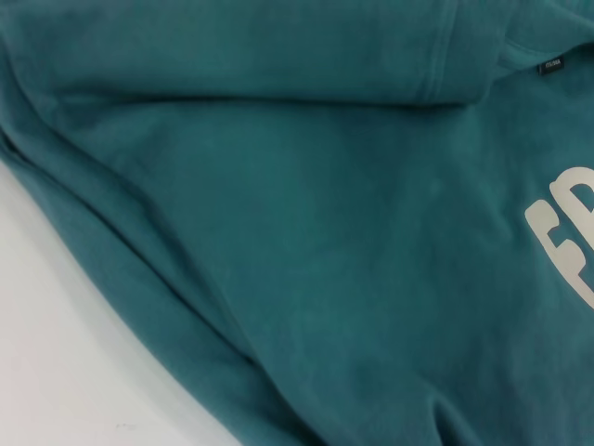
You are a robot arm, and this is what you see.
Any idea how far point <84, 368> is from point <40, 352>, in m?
0.015

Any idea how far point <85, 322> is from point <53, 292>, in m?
0.016

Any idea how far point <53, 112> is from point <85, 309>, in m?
0.075

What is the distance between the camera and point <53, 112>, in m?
0.214

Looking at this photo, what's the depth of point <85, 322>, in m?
0.197

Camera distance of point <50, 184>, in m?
0.213

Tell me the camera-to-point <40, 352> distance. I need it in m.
0.190

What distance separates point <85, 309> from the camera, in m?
0.199

